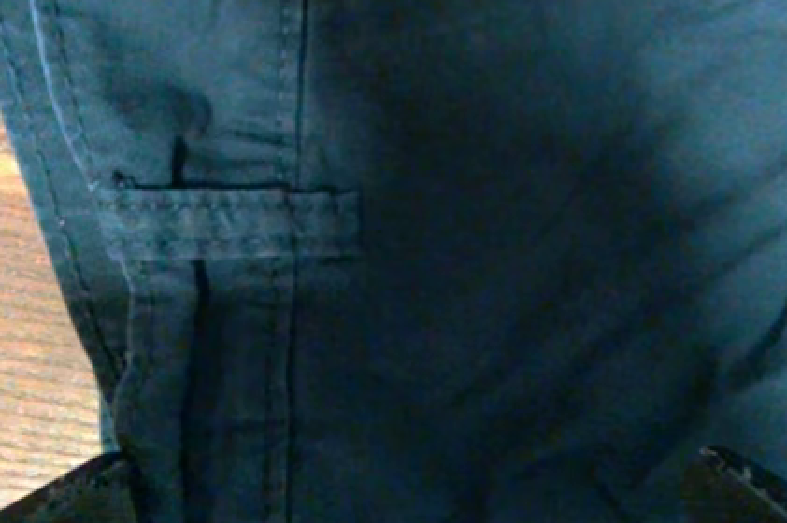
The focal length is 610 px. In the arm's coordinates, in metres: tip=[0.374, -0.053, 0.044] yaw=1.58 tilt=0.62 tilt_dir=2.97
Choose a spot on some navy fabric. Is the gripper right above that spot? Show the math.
Navy fabric: pixel (520, 204)
Where the gripper would land: (385, 441)
Gap right in the image ≈ 0.033 m
Gap up in the image ≈ 0.057 m
Image right, in the arm's axes = (cos(yaw), sin(yaw)) = (cos(1.58), sin(1.58)) = (-0.009, 1.000)
Image up, in the arm's axes = (-sin(yaw), cos(yaw)) = (-1.000, -0.009)
Move = gap right * image right + gap up * image up = 0.033 * (-0.009, 1.000) + 0.057 * (-1.000, -0.009) = (-0.057, 0.032) m
Target = tip + move = (0.374, -0.053) + (-0.057, 0.032) = (0.317, -0.021) m
Length of the move = sqrt((-0.057)^2 + 0.032^2) = 0.065 m
Lined up (within 0.02 m)? 0.065 >= 0.02, so no
